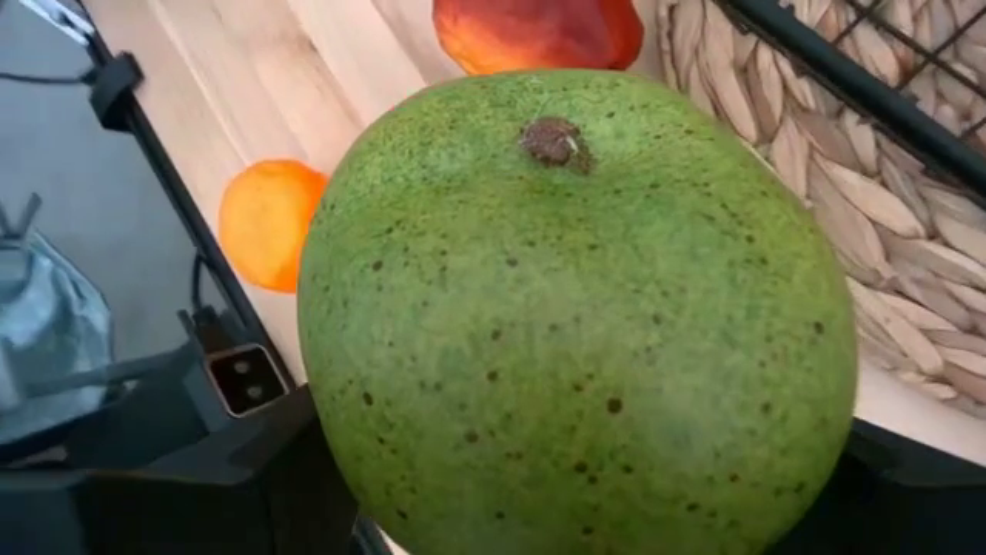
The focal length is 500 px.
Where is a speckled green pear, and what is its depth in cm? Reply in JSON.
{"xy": [578, 309], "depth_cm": 5.3}
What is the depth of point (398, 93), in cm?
28.4
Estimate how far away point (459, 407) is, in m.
0.054
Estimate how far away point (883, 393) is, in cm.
20.5
